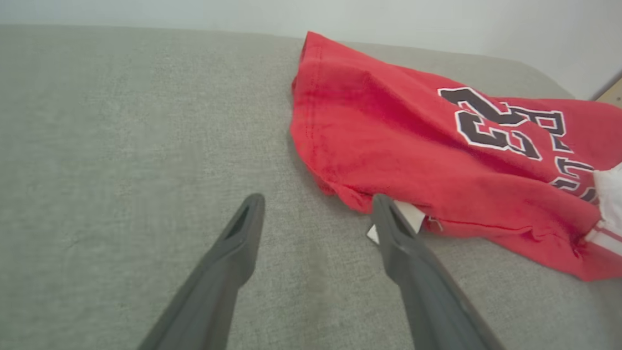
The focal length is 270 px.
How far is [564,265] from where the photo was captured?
0.197 metres

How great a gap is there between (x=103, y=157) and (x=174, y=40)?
0.528 feet

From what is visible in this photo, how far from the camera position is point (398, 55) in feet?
1.248

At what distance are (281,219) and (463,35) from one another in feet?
2.315

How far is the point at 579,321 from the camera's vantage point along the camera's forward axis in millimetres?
178

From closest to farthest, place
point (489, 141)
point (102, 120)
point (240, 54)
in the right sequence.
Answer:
1. point (102, 120)
2. point (489, 141)
3. point (240, 54)

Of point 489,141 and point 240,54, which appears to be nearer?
point 489,141

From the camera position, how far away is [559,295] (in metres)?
0.185

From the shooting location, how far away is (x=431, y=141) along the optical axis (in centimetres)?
21.7

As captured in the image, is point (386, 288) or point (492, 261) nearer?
point (386, 288)

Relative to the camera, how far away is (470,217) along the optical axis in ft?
0.550

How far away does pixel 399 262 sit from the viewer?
0.079 meters

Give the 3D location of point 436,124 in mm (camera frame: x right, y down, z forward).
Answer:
(101, -41, 218)

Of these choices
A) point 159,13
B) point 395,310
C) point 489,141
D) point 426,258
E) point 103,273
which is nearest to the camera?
point 426,258

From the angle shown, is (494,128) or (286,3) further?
(286,3)

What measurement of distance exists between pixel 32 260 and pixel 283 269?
0.121 metres

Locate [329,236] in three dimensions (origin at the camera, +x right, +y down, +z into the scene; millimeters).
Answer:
(11, 38, 162)

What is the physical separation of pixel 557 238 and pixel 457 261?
98 mm

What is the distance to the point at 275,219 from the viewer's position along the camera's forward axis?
160mm

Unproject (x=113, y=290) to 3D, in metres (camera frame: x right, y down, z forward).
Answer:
(-0.093, 0.054, 0.119)

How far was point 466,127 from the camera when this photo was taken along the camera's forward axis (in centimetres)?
22.7

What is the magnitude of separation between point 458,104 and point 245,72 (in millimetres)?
201

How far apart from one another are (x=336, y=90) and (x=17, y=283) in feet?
0.734
